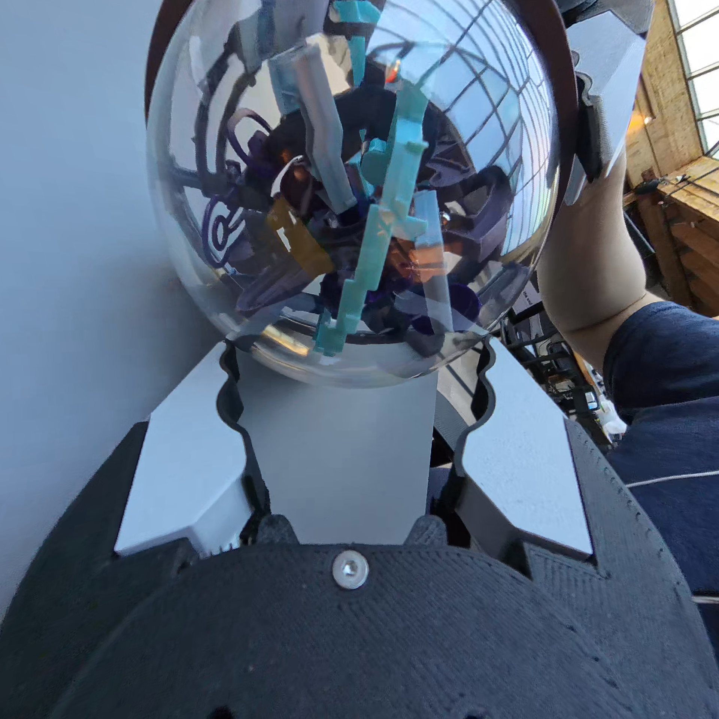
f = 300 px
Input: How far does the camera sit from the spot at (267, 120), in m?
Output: 0.080 m
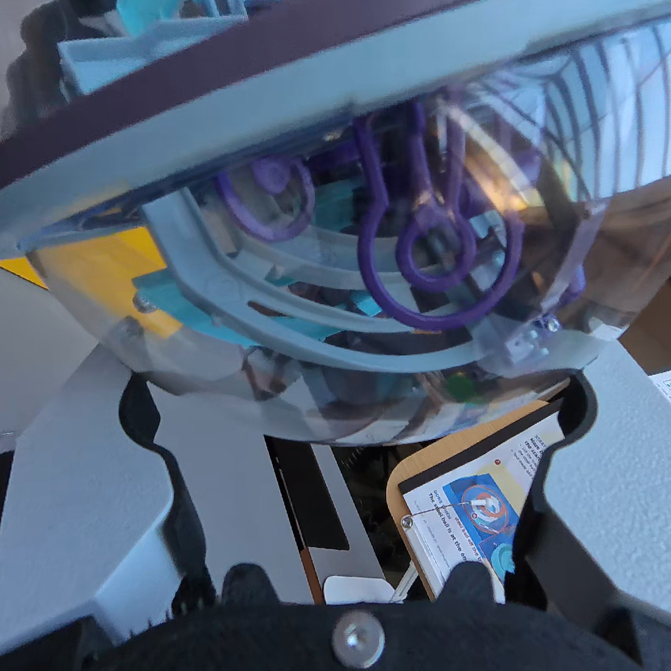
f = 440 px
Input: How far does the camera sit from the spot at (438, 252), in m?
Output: 0.067 m
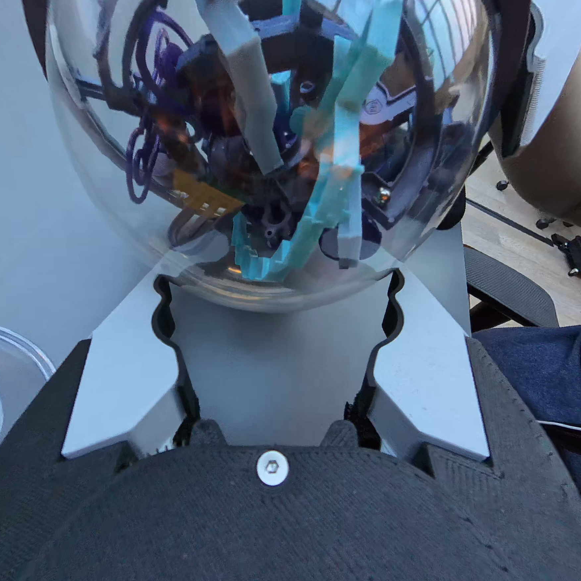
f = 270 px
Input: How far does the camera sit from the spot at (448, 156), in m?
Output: 0.082 m
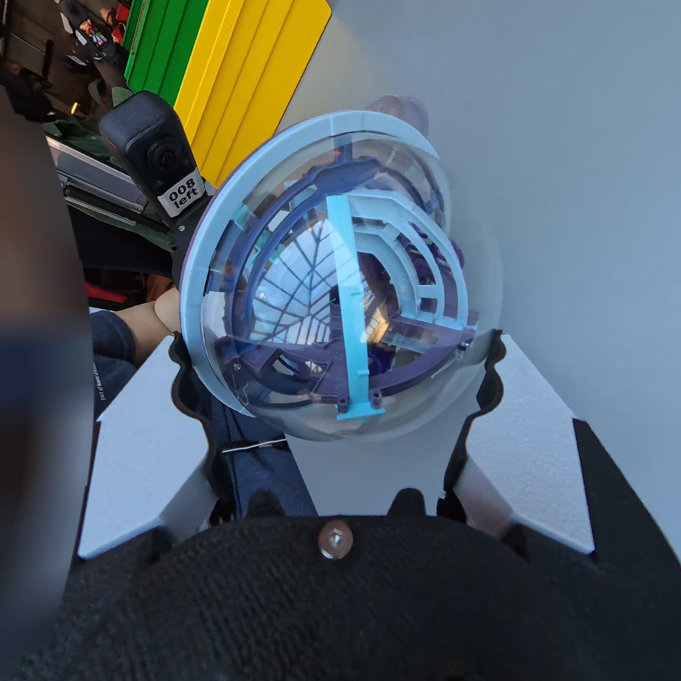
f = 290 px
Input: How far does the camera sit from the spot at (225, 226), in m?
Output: 0.114 m
